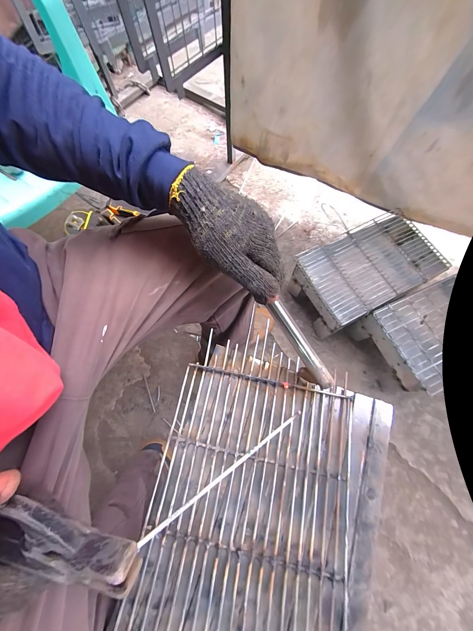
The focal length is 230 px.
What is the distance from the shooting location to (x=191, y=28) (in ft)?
2.094

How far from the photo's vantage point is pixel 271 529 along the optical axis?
267 millimetres

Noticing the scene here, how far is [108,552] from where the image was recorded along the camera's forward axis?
170 mm

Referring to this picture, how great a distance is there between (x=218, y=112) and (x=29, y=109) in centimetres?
120.4

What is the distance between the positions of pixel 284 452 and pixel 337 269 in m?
0.505

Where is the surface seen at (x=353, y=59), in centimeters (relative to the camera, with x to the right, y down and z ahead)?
(26.0, -56.8, 51.2)

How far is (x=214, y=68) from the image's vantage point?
3.684ft

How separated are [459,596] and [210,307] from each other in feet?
2.926

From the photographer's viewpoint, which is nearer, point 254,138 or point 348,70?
point 348,70

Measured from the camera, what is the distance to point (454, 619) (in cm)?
52.8

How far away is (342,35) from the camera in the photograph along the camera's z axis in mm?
492

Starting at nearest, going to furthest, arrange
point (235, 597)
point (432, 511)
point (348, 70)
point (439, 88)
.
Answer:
point (235, 597)
point (439, 88)
point (348, 70)
point (432, 511)

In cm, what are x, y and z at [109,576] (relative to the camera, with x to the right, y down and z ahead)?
(-8.7, 17.9, 15.8)

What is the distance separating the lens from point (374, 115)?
0.581m

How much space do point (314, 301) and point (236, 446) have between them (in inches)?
19.10

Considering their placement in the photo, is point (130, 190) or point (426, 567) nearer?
point (130, 190)

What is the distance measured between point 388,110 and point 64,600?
0.987m

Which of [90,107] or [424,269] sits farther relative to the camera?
[424,269]

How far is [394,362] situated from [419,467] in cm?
30.4

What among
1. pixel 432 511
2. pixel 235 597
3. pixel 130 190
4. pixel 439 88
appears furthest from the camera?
pixel 432 511

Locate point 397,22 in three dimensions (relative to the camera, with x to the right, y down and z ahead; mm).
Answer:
(305, -555, 437)

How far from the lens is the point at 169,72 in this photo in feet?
2.057

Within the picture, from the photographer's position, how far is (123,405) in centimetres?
68.5
